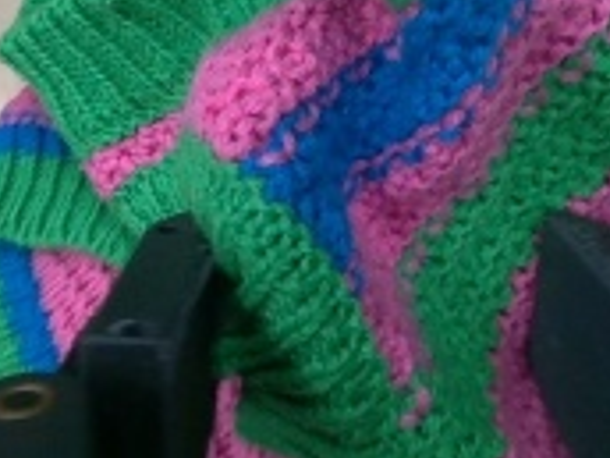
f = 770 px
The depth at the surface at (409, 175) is 8.8 cm.
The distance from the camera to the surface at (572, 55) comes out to 8.4 cm.
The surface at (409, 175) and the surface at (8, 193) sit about 8.7 cm from each other.
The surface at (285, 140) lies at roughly 8.6 cm from the camera.
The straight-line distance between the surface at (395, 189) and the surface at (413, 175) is 0.3 cm.
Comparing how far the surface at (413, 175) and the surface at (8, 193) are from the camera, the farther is the surface at (8, 193).
